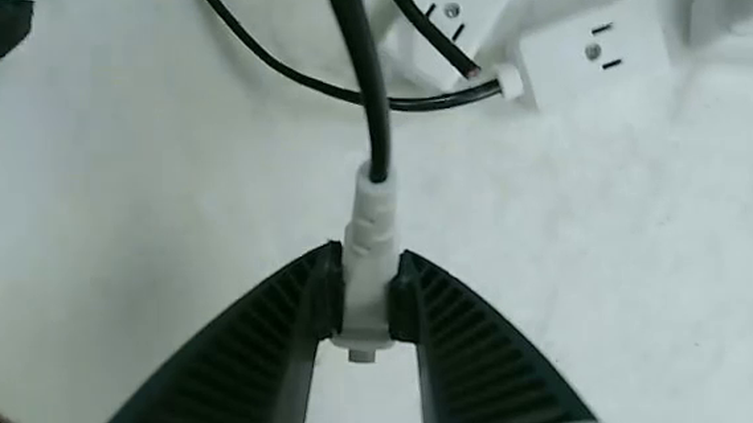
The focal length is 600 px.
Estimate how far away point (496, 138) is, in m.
0.228
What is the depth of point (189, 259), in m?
0.234
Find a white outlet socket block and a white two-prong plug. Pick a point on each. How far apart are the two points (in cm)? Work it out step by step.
White outlet socket block: at (600, 41), depth ~ 20.8 cm
White two-prong plug: at (369, 230), depth ~ 12.3 cm
Difference across the image ~ 9.8 cm
Depth difference = 20.8 - 12.3 = 8.5 cm
Total distance = sqrt(difference across the image**2 + depth difference**2) = sqrt(9.8**2 + 8.5**2) = 13.0 cm
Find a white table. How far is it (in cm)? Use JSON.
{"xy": [135, 165], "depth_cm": 23.6}
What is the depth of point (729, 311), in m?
0.223
